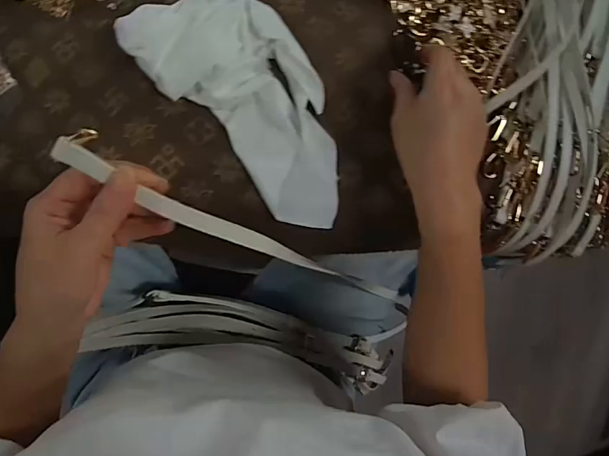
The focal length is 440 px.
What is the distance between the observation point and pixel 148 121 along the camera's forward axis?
31.7cm

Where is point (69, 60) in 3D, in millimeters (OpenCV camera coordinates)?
(-188, -136, 303)

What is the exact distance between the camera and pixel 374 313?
57.4 centimetres

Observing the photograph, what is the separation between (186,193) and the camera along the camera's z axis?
0.320 metres

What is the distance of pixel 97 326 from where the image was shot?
1.389 feet

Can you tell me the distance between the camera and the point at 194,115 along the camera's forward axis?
0.322m

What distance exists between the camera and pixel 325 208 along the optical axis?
1.121ft

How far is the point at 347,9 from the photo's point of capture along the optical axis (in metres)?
0.344

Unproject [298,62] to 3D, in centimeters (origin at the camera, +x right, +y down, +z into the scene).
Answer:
(-0.2, -12.8, 32.7)

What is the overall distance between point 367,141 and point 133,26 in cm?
20.3

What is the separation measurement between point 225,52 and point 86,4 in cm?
13.4

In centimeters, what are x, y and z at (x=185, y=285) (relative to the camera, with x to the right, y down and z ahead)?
(-16.4, 8.2, 60.1)

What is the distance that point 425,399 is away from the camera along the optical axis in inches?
13.78

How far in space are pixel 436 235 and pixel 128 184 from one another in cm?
20.3

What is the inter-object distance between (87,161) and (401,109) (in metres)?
0.220

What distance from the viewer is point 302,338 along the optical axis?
477mm
